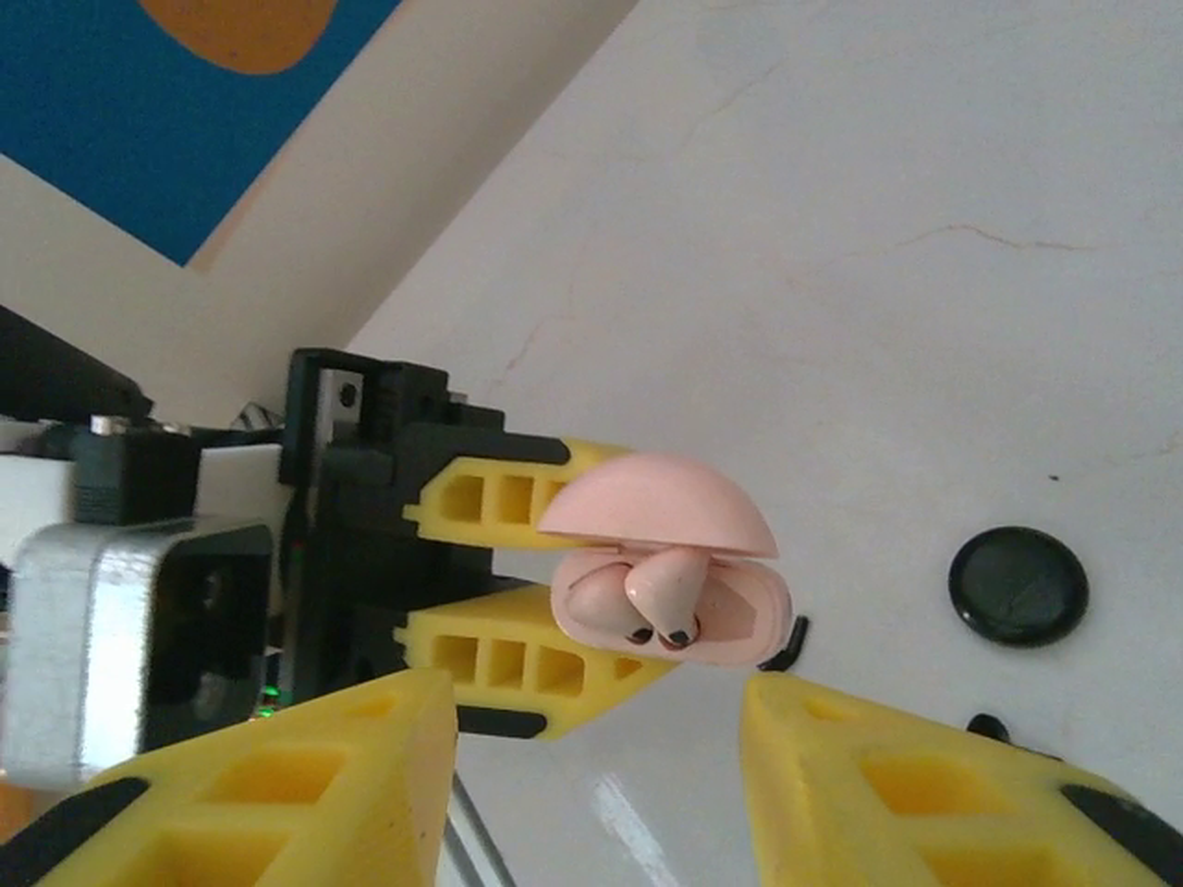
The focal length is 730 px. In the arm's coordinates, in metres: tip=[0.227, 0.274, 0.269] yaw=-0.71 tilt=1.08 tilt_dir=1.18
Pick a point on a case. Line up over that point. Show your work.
Case: pixel (731, 631)
Where the gripper would land: (925, 810)
Gap right in the image ≈ 0.008 m (measured parallel to the ground, though from here the point appears left of the landing spot)
Gap up in the image ≈ 0.016 m
Image right, in the arm's axes = (cos(yaw), sin(yaw)) = (cos(-0.71), sin(-0.71)) = (0.758, -0.652)
Image up, in the arm's axes = (-sin(yaw), cos(yaw)) = (0.652, 0.758)
Move = gap right × image right + gap up × image up = 0.008 × (0.758, -0.652) + 0.016 × (0.652, 0.758) = (0.016, 0.007) m
Target = tip + move = (0.227, 0.274) + (0.016, 0.007) = (0.243, 0.281) m
Length of the move = √(0.016² + 0.007²) = 0.017 m
Lined up to begin with (within 0.02 m)? 0.017 < 0.02, so yes
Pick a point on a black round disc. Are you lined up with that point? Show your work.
Black round disc: pixel (1017, 584)
Where the gripper would land: (925, 810)
Gap right in the image ≈ 0.053 m
Gap up in the image ≈ 0.079 m
Image right, in the arm's axes = (cos(yaw), sin(yaw)) = (cos(-0.71), sin(-0.71)) = (0.758, -0.652)
Image up, in the arm's axes = (-sin(yaw), cos(yaw)) = (0.652, 0.758)
Move = gap right × image right + gap up × image up = 0.053 × (0.758, -0.652) + 0.079 × (0.652, 0.758) = (0.092, 0.025) m
Target = tip + move = (0.227, 0.274) + (0.092, 0.025) = (0.319, 0.299) m
Length of the move = √(0.092² + 0.025²) = 0.095 m
Lined up (within 0.02 m)? 0.095 ≥ 0.02, so no
